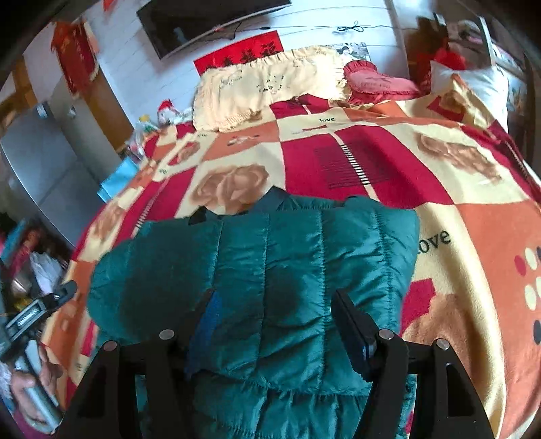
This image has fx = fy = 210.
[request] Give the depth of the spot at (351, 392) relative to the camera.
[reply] 12.4 cm
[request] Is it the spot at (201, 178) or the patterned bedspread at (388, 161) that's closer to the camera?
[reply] the patterned bedspread at (388, 161)
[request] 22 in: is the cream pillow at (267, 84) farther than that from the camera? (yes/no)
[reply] yes
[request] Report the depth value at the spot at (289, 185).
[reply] 36.0 cm
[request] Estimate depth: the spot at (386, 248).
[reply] 15.9 cm
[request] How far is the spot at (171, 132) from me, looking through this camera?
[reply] 83.8 cm
